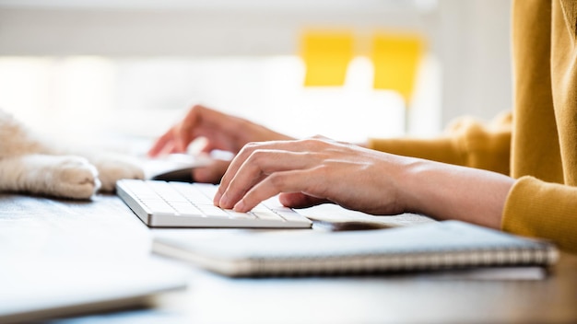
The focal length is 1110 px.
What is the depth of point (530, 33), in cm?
111.3
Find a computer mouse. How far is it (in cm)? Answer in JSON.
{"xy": [176, 175], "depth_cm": 107.1}
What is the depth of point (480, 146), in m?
1.27
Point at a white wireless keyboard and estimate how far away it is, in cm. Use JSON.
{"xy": [199, 207], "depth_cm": 82.9}
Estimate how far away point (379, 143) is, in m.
1.28
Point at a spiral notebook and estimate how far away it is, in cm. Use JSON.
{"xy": [360, 251], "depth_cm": 62.8}
